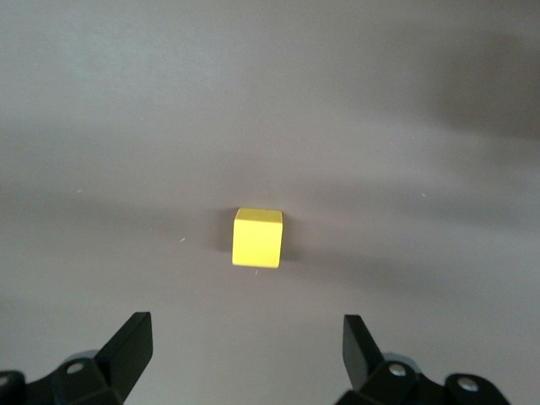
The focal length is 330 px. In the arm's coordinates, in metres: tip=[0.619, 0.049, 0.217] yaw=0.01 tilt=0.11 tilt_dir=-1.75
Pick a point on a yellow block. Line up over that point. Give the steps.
Yellow block: pixel (257, 232)
Going straight down, the gripper lands at: (263, 224)
Error right in the picture ≈ -0.006 m
Error up in the picture ≈ -0.009 m
Picture right, in the arm's axes = (cos(yaw), sin(yaw)) = (cos(0.01), sin(0.01)) = (1.000, 0.010)
Picture up, in the arm's axes = (-sin(yaw), cos(yaw)) = (-0.010, 1.000)
Move = error right · picture right + error up · picture up = -0.006 · (1.000, 0.010) + (-0.009) · (-0.010, 1.000) = (-0.006, -0.009) m
New position = tip + move = (0.619, 0.049) + (-0.006, -0.009) = (0.613, 0.040) m
Length of the move = √((-0.006)² + (-0.009)²) = 0.011 m
Lined up to begin with (within 0.02 m)? 0.011 < 0.02, so yes
